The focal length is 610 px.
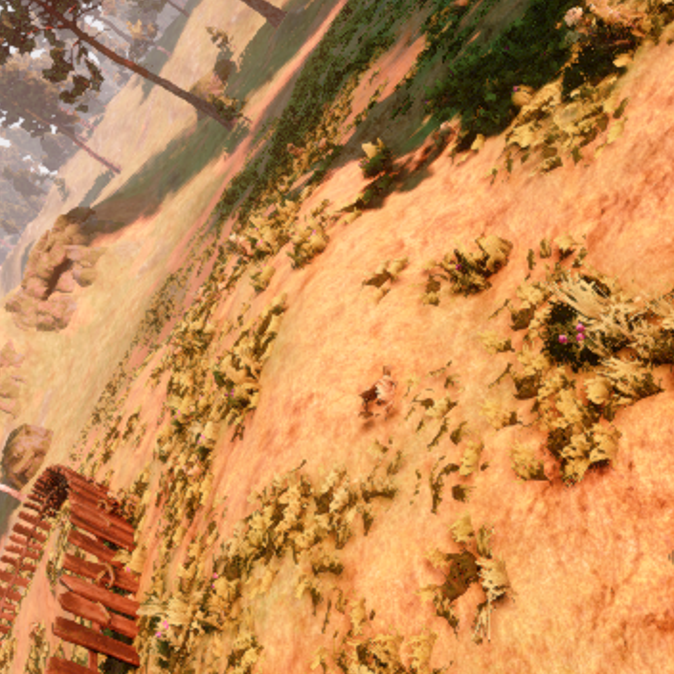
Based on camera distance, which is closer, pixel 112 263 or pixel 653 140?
pixel 653 140

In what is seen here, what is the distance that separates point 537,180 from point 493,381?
2.63 meters

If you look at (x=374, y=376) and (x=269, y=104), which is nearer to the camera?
(x=374, y=376)

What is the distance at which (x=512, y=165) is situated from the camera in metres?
7.67

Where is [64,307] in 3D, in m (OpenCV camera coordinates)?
(-23.18, -2.44, 49.34)

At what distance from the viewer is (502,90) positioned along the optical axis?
892 cm

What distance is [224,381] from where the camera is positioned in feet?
33.0

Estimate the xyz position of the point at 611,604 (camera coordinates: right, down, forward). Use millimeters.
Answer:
(1553, 1507, 4254)

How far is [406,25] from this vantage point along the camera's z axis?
59.9 ft

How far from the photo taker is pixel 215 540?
7548 millimetres

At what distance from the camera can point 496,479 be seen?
5.28 metres

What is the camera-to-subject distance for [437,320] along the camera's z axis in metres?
6.95

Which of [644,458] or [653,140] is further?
[653,140]

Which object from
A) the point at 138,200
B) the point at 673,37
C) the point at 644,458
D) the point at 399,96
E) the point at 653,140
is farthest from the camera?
the point at 138,200

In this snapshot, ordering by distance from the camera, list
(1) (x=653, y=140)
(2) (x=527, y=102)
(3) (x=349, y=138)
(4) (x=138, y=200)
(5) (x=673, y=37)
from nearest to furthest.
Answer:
(1) (x=653, y=140)
(5) (x=673, y=37)
(2) (x=527, y=102)
(3) (x=349, y=138)
(4) (x=138, y=200)

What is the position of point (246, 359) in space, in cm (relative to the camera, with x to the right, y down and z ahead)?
(-130, 27, 857)

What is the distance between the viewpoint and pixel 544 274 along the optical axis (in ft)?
20.4

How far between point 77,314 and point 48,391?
21.0 feet

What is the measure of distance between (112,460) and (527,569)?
507 inches

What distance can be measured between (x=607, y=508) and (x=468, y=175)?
529cm

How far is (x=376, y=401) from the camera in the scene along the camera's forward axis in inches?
263

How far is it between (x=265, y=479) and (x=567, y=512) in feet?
11.1

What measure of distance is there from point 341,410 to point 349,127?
35.3 ft
